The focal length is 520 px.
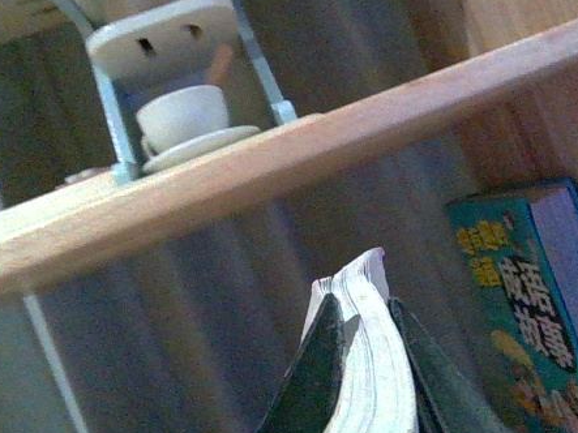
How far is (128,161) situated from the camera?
0.304 metres

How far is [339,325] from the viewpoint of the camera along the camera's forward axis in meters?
0.086

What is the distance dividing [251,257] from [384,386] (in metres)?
0.564

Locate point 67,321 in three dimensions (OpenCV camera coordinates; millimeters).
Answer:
(-264, 125, 633)

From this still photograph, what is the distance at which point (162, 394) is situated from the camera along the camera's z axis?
2.091 ft

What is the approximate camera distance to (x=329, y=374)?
0.075 m

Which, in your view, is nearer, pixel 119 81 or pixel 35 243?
pixel 35 243

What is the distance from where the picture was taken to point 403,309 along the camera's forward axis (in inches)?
3.64

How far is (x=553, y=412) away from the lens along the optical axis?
432mm

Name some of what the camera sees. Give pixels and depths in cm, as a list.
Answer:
- thin white paperback (367, 415): 6.6 cm

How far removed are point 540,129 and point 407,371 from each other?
35.5 centimetres

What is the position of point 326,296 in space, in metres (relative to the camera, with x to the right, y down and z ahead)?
(0.007, 0.015, 0.095)

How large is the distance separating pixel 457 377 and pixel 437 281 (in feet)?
1.882

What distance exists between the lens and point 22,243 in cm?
23.7

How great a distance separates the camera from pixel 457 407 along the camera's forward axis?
6.8 cm

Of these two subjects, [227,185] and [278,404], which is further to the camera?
[227,185]

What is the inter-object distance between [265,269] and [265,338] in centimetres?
8.4

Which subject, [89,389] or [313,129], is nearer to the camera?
[313,129]
